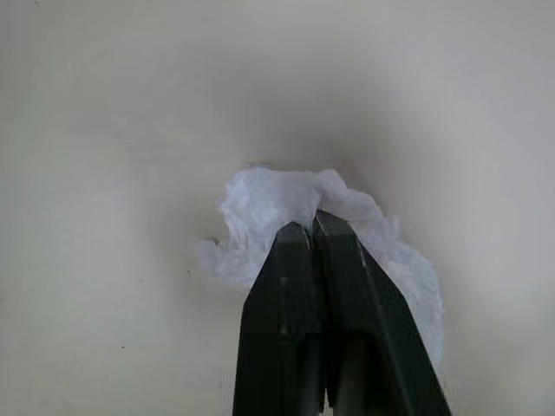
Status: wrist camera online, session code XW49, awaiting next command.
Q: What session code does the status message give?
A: XW49
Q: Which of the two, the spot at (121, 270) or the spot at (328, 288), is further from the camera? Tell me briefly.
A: The spot at (121, 270) is the farther one.
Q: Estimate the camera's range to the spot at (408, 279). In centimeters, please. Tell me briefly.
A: Looks like 10.7 centimetres.
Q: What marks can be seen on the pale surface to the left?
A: A few tiny dark specks
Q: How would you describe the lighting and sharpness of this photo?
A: The photo is dimly lit and a bit soft, with muted colors.
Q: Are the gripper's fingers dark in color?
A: Yes, they are dark.
